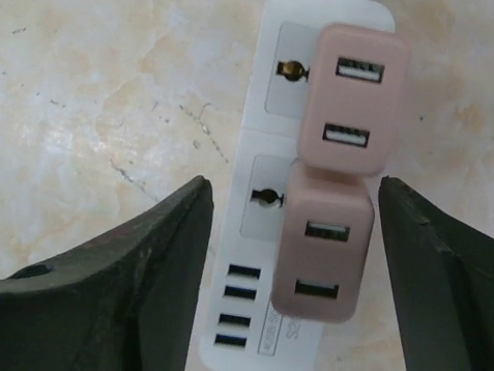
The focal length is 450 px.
Before I do anything, I need to know how wide the plug at <364, 55> is.
2.4 cm

What distance separates the white power strip from the camera?
18.2 cm

Estimate, in the real 3D scene, the distance from the plug at <364, 55> to the white power strip at <254, 339>.
12.9 cm

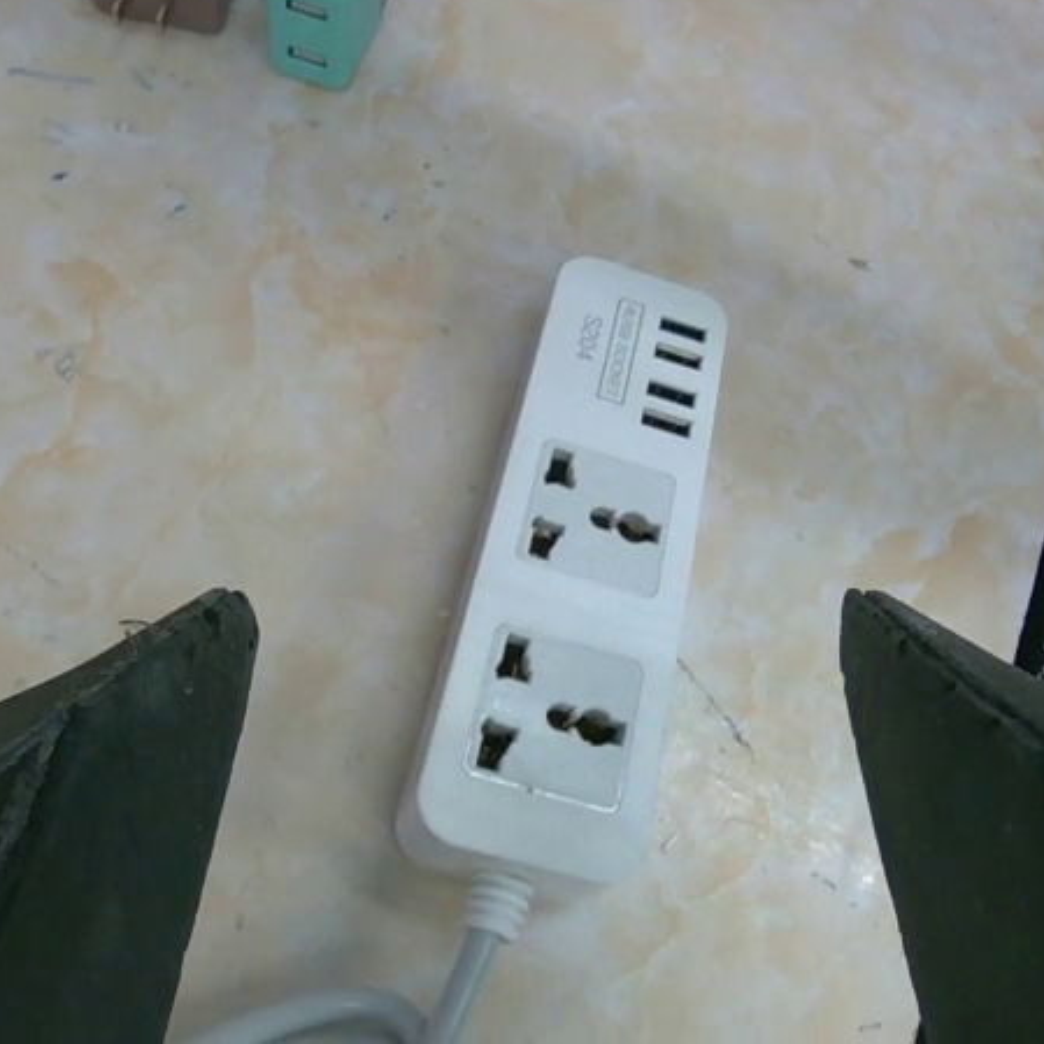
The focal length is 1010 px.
Before I do anything, I need to know how wide the white power strip at <531, 798> is.
4.8 cm

What distance separates the white power strip at <531, 798> from the camera?
20.1 cm

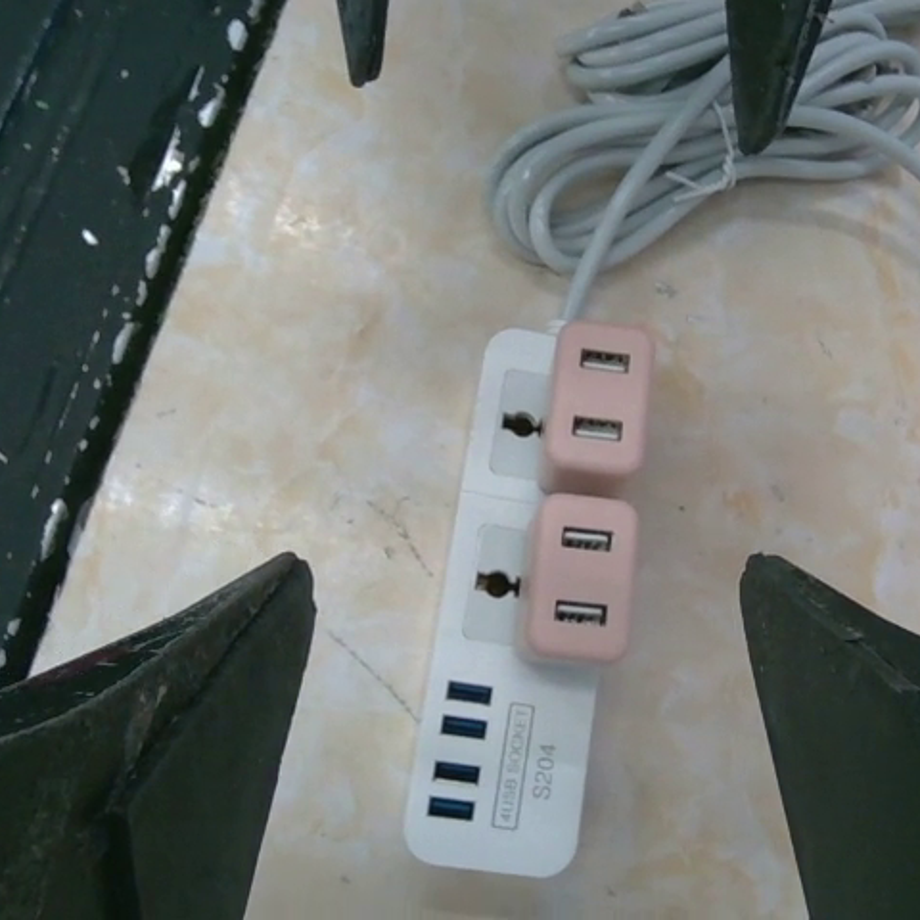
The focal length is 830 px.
What distance separates the plug at <585, 528> from the camera?
20.3 cm

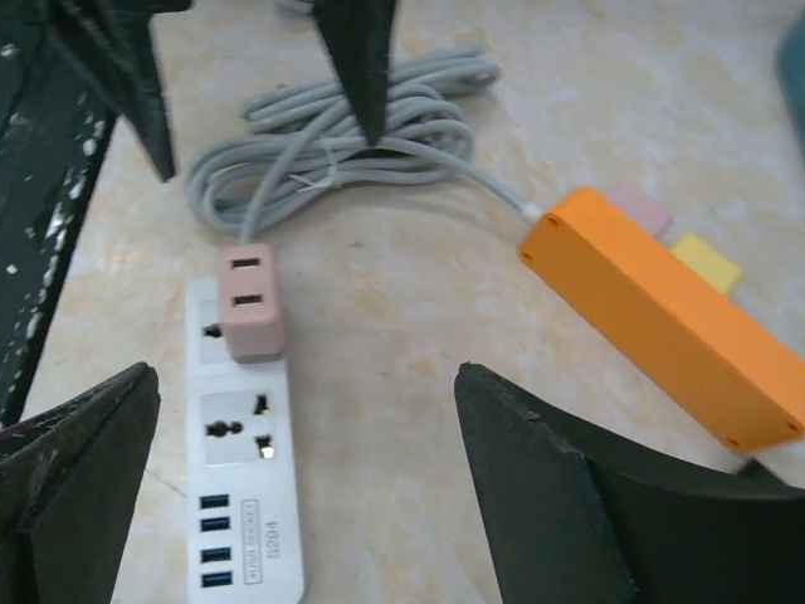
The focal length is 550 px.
What distance separates the white power strip at <244, 541> from the camera?
22.9 cm

